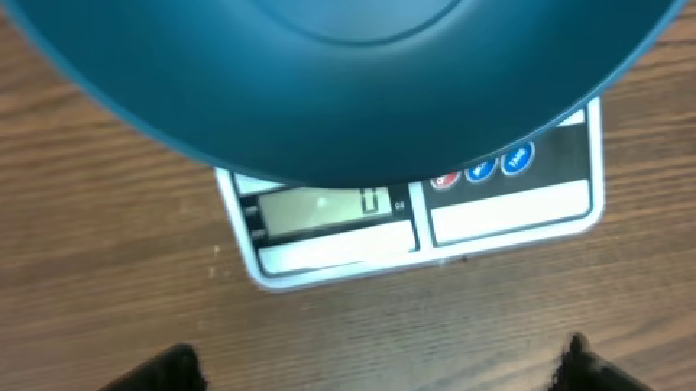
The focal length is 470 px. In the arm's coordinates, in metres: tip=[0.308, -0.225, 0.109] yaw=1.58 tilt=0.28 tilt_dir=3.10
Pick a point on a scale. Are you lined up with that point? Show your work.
Scale: at (320, 235)
Spot straight below the gripper: (381, 242)
Offset right in the picture ~ -0.025 m
Offset up in the picture ~ 0.003 m
Picture right, in the arm's axes = (cos(yaw), sin(yaw)) = (cos(1.58), sin(1.58)) = (-0.009, 1.000)
Picture up, in the arm's axes = (-sin(yaw), cos(yaw)) = (-1.000, -0.009)
Move = offset right * picture right + offset up * picture up = -0.025 * (-0.009, 1.000) + 0.003 * (-1.000, -0.009) = (-0.003, -0.025) m
New position = tip + move = (0.308, -0.225) + (-0.003, -0.025) = (0.305, -0.250) m
Distance to move = sqrt((-0.003)**2 + (-0.025)**2) = 0.025 m
Lined up (within 0.02 m)? 0.025 >= 0.02, so no
